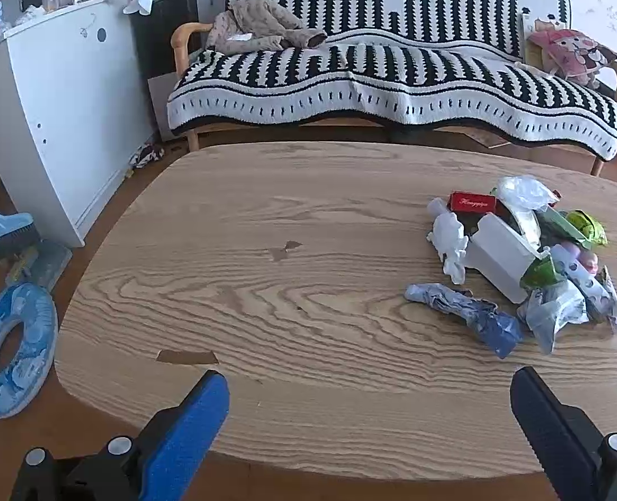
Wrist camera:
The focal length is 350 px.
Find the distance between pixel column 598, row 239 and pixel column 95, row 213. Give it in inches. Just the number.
64.7
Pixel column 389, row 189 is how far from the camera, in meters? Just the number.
0.508
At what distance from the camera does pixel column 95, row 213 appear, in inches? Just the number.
51.3
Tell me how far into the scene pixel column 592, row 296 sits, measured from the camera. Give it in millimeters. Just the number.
292
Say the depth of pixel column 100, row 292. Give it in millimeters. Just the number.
409
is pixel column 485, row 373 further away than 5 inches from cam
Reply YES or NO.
YES
